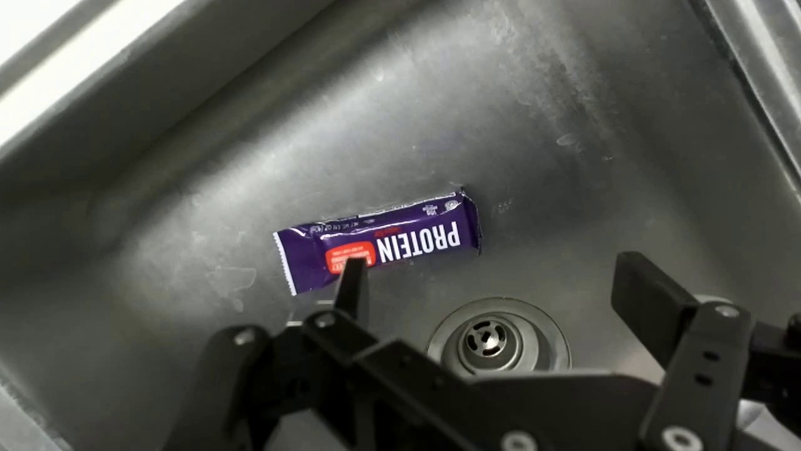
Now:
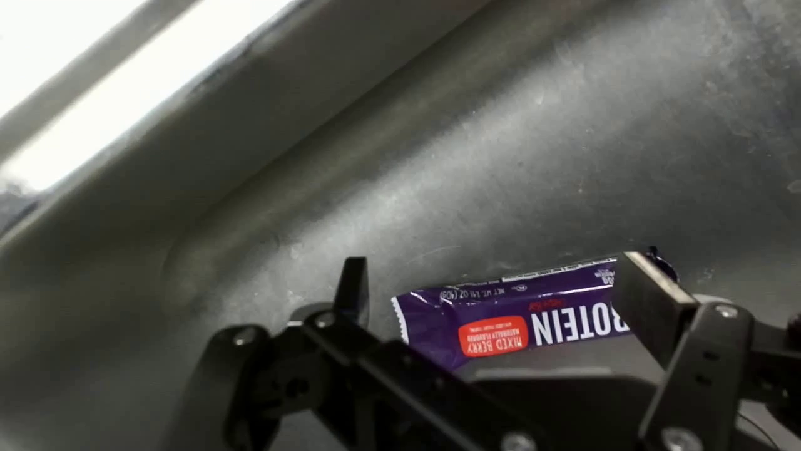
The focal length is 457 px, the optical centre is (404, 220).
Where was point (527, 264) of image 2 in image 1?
[376, 202]
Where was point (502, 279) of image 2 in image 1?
[358, 215]
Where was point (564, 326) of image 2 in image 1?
[401, 247]
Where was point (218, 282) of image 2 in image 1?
[132, 226]
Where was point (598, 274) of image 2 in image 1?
[425, 208]
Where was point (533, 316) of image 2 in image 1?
[378, 240]
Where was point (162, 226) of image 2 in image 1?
[78, 182]
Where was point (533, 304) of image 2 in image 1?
[377, 232]
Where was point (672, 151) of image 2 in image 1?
[477, 116]
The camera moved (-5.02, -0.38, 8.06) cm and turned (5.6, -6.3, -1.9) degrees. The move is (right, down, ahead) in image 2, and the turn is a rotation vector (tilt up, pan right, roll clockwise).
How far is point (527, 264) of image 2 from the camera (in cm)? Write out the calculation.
Match in image 1: (376, 202)
Lens distortion: small
With the camera's turn undone = (376, 202) rotated by (-5.6, 6.3, 1.9) degrees = (426, 247)
Shift in x = 426 - 527 = -101 px
Pixels from centre = 426 - 404 = 22 px
Depth = (focal length * move right - pixels from centre * move ahead) / shift = (457 * (-5.02) - 22 * 8.06) / (-101) = (-2294.14 - 177.32) / (-101) = -2471.46 / (-101) = 24.5 cm
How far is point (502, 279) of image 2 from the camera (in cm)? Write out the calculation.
Match in image 1: (358, 215)
Lens distortion: small
With the camera's turn undone = (358, 215) rotated by (-5.6, 6.3, 1.9) degrees = (408, 259)
Shift in x = 408 - 502 = -94 px
Pixels from centre = 408 - 404 = 4 px
Depth = (focal length * move right - pixels from centre * move ahead) / shift = (457 * (-5.02) - 4 * 8.06) / (-94) = (-2294.14 - 32.24) / (-94) = -2326.38 / (-94) = 24.7 cm
